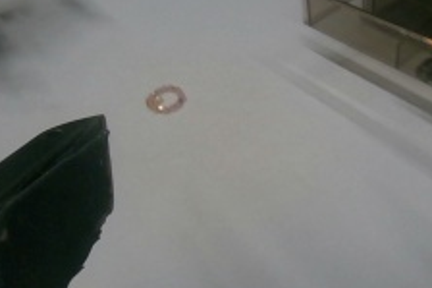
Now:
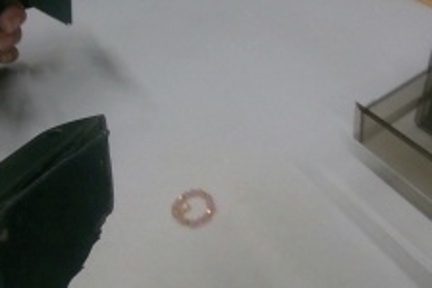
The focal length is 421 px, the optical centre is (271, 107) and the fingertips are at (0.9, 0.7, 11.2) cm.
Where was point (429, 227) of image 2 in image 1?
[376, 91]
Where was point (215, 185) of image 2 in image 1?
[183, 80]
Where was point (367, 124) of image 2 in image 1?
[313, 2]
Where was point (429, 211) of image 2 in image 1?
[376, 81]
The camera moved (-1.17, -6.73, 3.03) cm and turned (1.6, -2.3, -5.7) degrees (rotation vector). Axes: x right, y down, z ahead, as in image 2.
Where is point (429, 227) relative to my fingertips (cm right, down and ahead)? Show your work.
Match in image 1: (376, 91)
Lens distortion: small
Corrected for the turn = (376, 91) rotated by (-1.6, 2.3, 5.7) degrees = (395, 114)
Shift in y = 114 - 227 = -113 px
Pixels from centre = 114 - 107 = 7 px
Depth = (focal length · move down - pixels from centre · move ahead) / shift = (421 · (-6.73) - 7 · 3.03) / (-113) = (-2833.33 - 21.21) / (-113) = -2854.54 / (-113) = 25.3 cm
Right of the camera = (x - centre x) · depth / focal length = (429 - 271) · 25.3 / 421 = 9.5 cm
Down from the camera = (y - centre y) · depth / focal length = (227 - 107) · 25.3 / 421 = 7.2 cm
From the fingertips = (right, down, depth) - fingertips = (9.5, 7.2, 25.3) - (0.9, 0.7, 11.2) = (8.6, 6.5, 14.1) cm
Between the fingers? no
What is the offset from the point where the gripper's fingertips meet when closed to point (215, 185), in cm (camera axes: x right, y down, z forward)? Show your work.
Match in image 1: (183, 80)
Lens distortion: small
Corrected for the turn = (183, 80) rotated by (-1.6, 2.3, 5.7) degrees = (203, 84)
Shift in y = 84 - 185 = -101 px
Pixels from centre = 84 - 107 = -23 px
Depth = (focal length · move down - pixels from centre · move ahead) / shift = (421 · (-6.73) - (-23) · 3.03) / (-101) = (-2833.33 - (-69.69)) / (-101) = -2763.64 / (-101) = 27.4 cm
Right of the camera = (x - centre x) · depth / focal length = (215 - 271) · 27.4 / 421 = -3.6 cm
Down from the camera = (y - centre y) · depth / focal length = (185 - 107) · 27.4 / 421 = 5.1 cm
From the fingertips = (right, down, depth) - fingertips = (-3.6, 5.1, 27.4) - (0.9, 0.7, 11.2) = (-4.5, 4.4, 16.2) cm
Between the fingers? no
